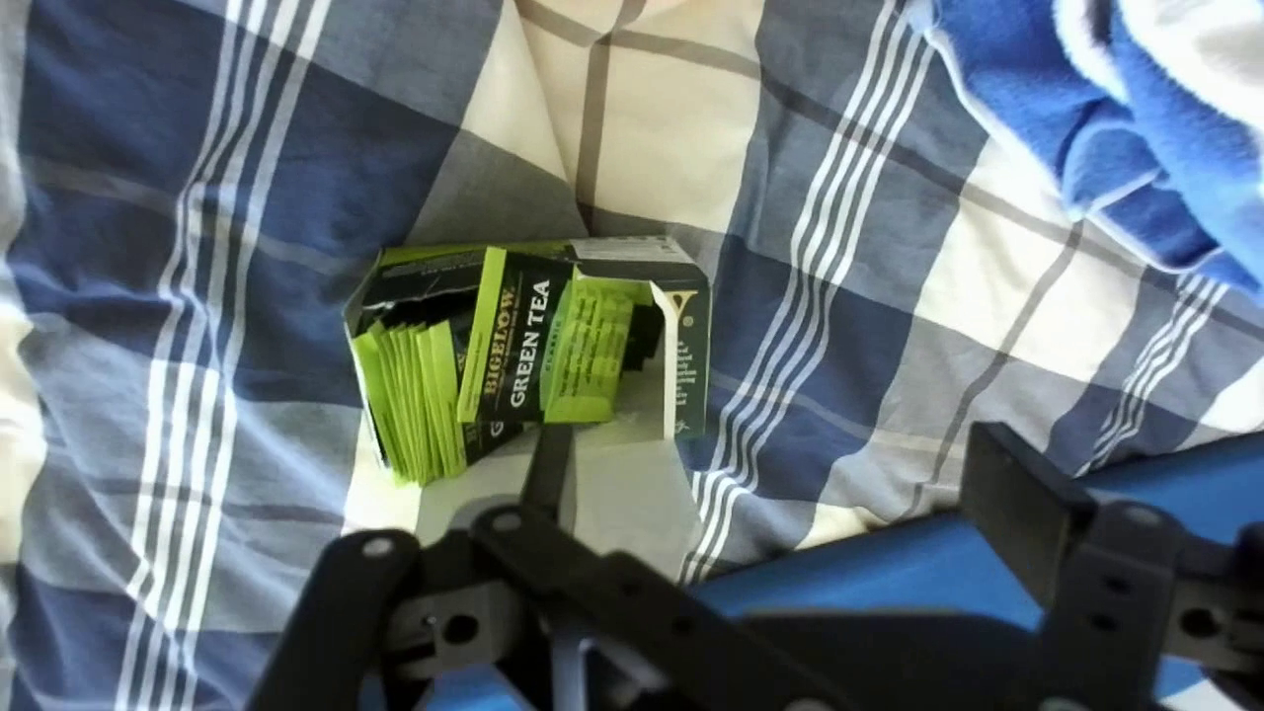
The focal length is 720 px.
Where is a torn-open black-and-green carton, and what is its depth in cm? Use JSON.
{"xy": [537, 332], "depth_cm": 27.7}
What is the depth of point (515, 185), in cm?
31.4
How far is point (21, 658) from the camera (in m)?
0.370
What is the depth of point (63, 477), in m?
0.340
